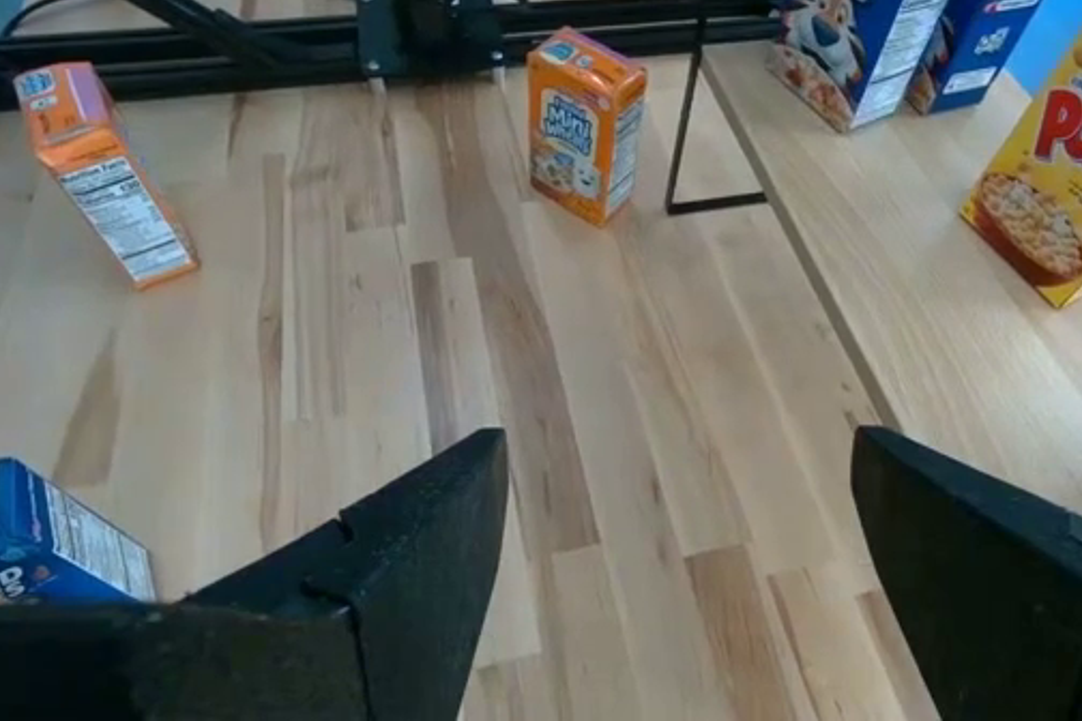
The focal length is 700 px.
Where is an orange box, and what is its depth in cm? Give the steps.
Position in the image: (78, 138)
Edge pixels: (67, 194), (135, 156)
Size in pixels = √((135 − 67)² + (194 − 156)²) = 78 px
Actual size ≈ 4.3 cm
Distance from the camera = focal length × actual size / size in pixels = 700 × 4.3 / 78 = 38.6 cm
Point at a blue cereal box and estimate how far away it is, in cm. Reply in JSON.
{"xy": [956, 84], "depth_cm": 39.8}
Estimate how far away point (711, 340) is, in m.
0.492
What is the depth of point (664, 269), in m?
0.524
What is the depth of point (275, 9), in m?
0.666
